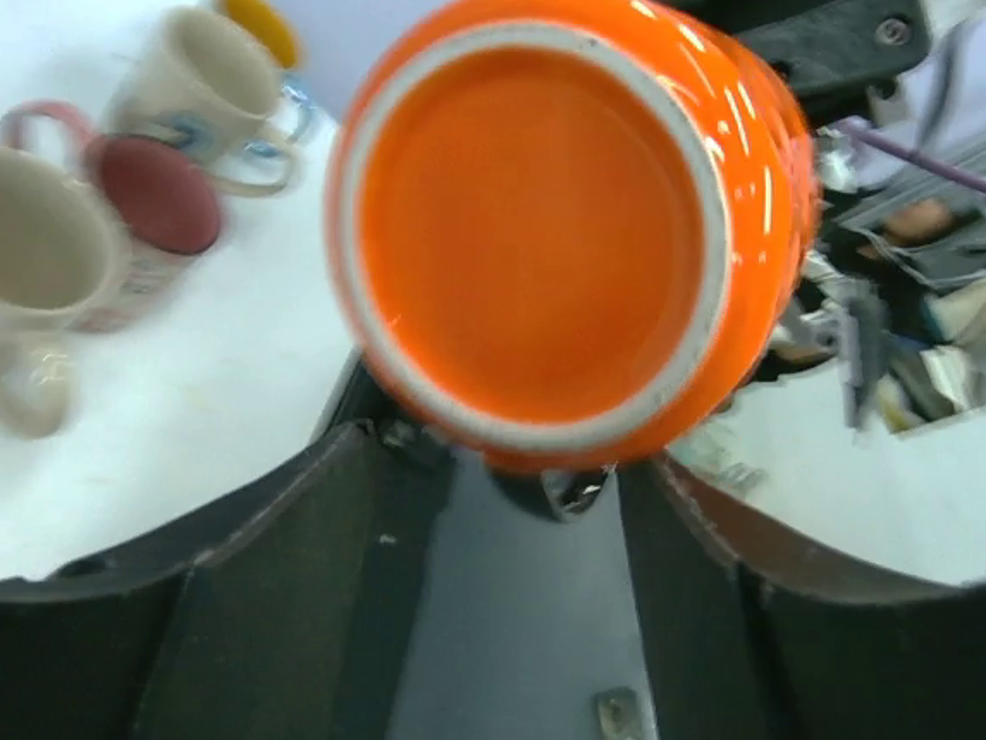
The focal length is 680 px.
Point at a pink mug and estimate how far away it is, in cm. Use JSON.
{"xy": [160, 195], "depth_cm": 44.4}
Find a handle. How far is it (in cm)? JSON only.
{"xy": [233, 186], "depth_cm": 55.4}
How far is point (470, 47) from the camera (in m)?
0.097
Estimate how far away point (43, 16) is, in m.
0.541
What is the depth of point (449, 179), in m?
0.111
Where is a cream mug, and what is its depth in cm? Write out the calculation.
Position in the image: (45, 243)
Edges: (47, 164), (47, 434)
Size in the image = 434 - 164 = 270 px
True size ~ 13.8 cm
Depth = focal length * true size / size in the image = 680 * 13.8 / 270 = 34.8 cm
